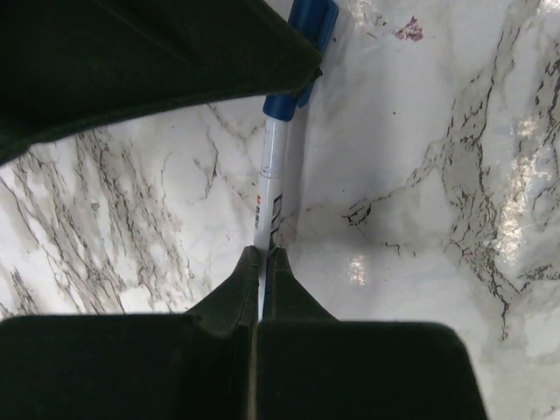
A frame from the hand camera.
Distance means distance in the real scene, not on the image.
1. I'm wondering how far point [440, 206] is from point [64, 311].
0.267 m.
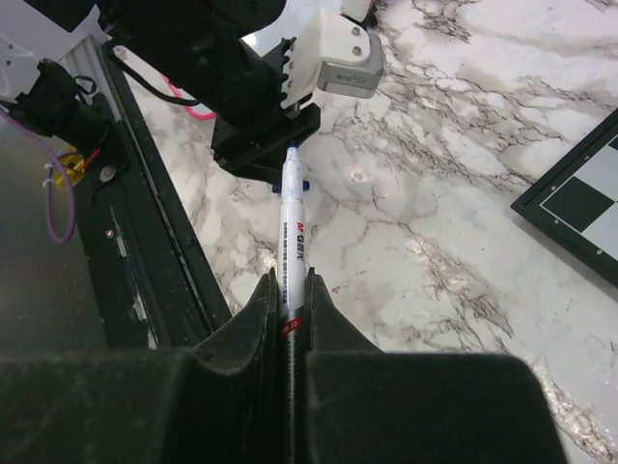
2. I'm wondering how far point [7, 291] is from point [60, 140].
0.261 m.
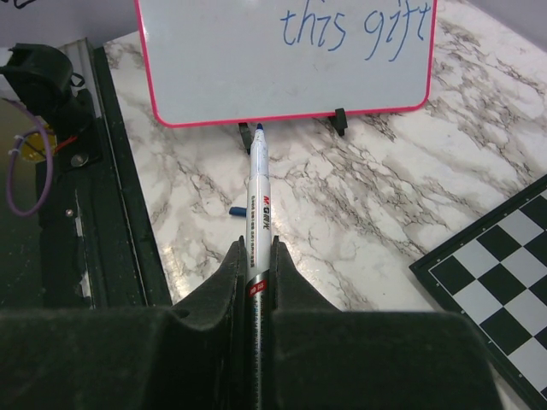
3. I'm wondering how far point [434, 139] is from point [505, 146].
0.097 m.
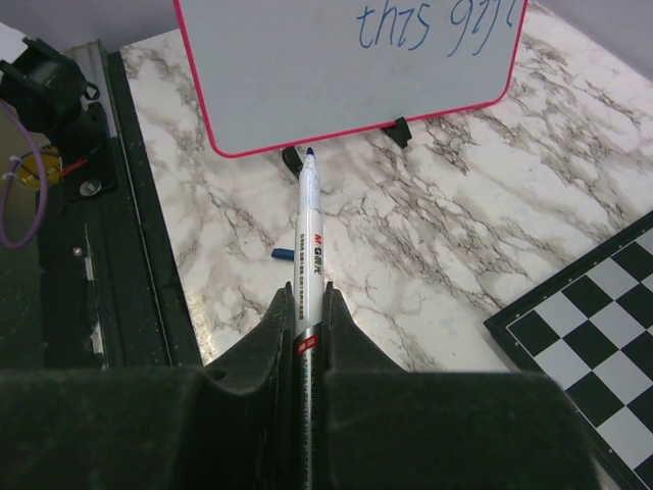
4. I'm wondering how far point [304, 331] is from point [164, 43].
0.799 m.
